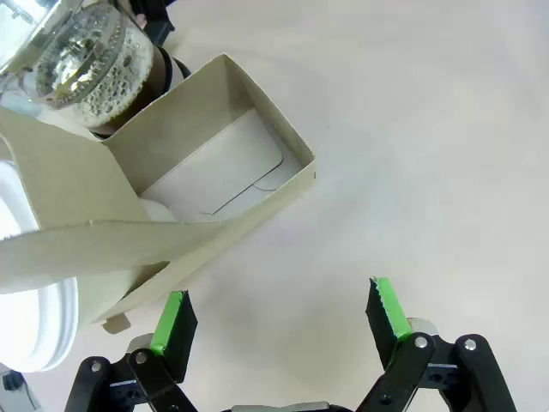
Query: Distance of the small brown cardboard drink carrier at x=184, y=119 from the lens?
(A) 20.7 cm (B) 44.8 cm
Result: (A) 20.7 cm
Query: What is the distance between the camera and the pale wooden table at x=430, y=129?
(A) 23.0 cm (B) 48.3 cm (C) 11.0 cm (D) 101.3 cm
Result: (A) 23.0 cm
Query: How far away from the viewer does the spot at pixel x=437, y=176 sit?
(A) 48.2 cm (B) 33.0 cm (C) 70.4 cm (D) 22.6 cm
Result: (D) 22.6 cm
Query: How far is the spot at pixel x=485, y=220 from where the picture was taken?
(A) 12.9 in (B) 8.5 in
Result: (B) 8.5 in
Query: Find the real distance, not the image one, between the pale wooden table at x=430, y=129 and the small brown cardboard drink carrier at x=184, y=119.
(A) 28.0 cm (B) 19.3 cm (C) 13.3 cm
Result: (B) 19.3 cm
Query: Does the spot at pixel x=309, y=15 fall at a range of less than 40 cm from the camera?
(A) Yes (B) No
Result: (A) Yes
